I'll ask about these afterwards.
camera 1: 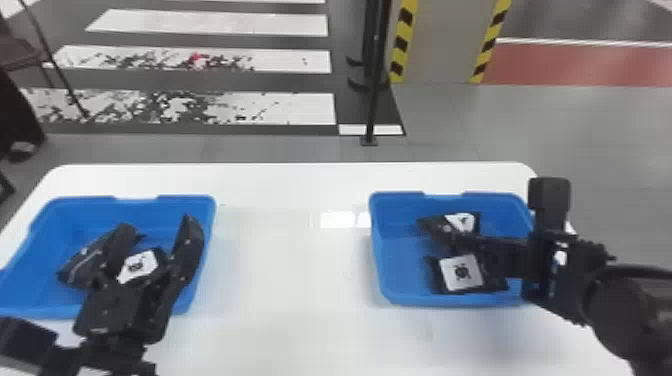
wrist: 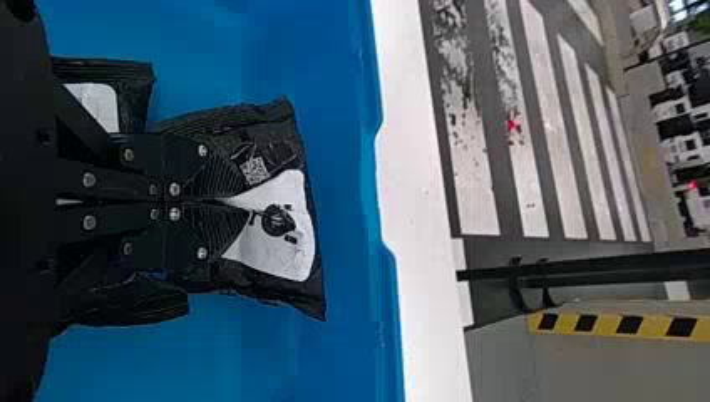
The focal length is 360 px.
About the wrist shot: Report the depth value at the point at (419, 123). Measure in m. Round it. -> Roughly 0.4 m from the viewpoint.
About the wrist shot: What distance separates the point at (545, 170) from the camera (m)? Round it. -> Depth: 2.7 m.
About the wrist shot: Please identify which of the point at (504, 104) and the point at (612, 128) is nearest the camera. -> It's the point at (504, 104).
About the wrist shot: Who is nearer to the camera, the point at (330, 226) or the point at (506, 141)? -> The point at (330, 226) sits closer.
